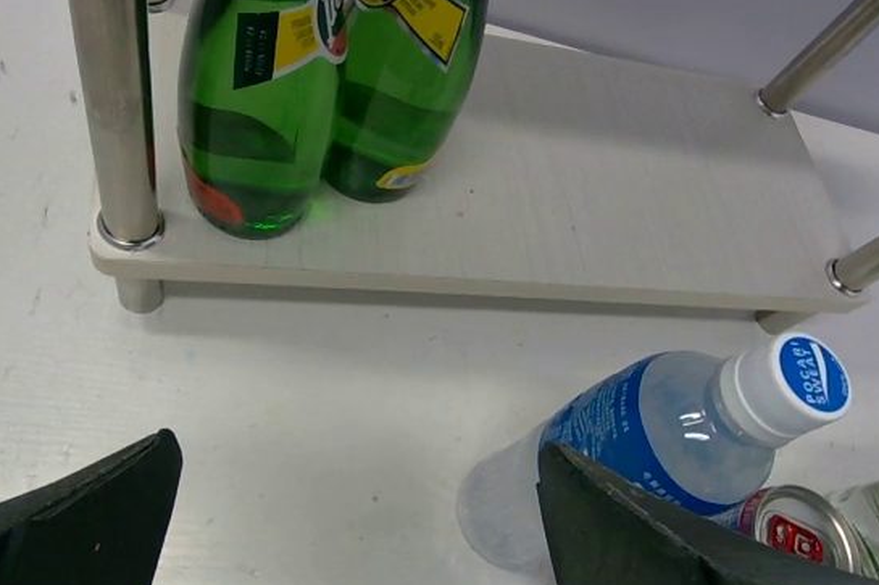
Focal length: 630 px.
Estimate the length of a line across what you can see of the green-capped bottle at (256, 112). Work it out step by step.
Actual size ≈ 6.3 cm
Edge pixels: (179, 112), (333, 112)
Size in the image = 333 − 179 = 154 px
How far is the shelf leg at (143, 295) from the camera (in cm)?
32.2
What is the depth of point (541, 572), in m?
0.359
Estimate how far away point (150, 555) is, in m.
0.134
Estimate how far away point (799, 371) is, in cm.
18.4
